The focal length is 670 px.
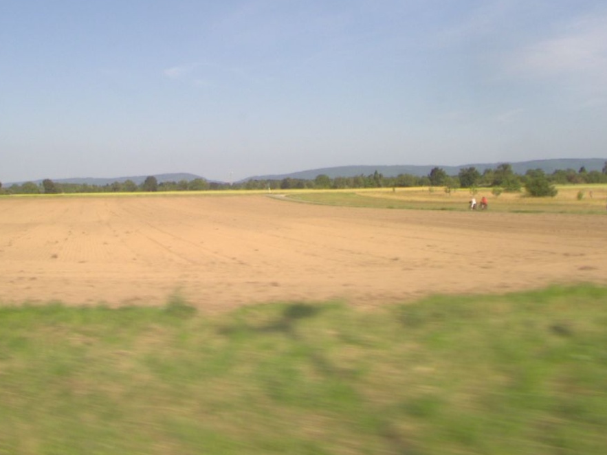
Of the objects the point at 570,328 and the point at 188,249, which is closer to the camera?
the point at 570,328

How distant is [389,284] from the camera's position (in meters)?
14.5

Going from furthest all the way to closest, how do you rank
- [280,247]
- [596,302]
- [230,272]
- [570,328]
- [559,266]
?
1. [280,247]
2. [559,266]
3. [230,272]
4. [596,302]
5. [570,328]

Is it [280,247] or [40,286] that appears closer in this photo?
[40,286]

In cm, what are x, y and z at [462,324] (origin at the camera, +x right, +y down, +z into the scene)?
(146, 87, 674)

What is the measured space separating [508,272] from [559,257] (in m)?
6.31

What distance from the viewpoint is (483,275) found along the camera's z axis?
16484mm

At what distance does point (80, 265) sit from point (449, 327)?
1514cm

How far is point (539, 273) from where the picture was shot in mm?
17195

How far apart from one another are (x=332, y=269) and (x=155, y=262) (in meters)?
5.68

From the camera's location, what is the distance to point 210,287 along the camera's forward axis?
13660 mm

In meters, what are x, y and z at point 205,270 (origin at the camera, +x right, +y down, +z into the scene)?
(-2.70, 1.14, 18.36)

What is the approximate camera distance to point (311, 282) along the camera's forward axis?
49.1 ft

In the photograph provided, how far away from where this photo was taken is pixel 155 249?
2693 centimetres

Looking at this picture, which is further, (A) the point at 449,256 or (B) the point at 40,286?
(A) the point at 449,256

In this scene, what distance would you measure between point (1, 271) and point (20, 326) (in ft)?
40.2

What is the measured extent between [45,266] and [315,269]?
26.3 feet

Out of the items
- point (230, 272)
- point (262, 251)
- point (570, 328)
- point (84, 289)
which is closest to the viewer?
point (570, 328)

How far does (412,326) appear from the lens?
686 cm

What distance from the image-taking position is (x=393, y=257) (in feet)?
74.9

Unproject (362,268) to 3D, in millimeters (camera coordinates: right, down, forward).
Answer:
(1537, 1074, 19142)

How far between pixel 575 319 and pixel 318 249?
63.3 ft

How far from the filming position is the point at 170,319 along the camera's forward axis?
294 inches
